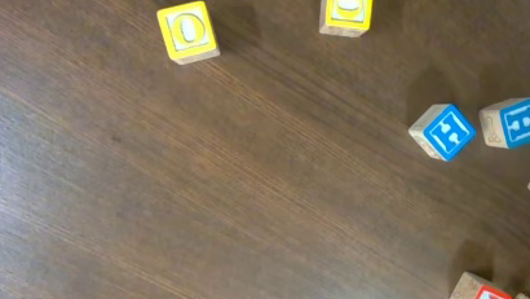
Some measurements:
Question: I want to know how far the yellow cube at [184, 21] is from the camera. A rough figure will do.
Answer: ~26 cm

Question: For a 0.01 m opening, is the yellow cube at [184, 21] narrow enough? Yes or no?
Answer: No

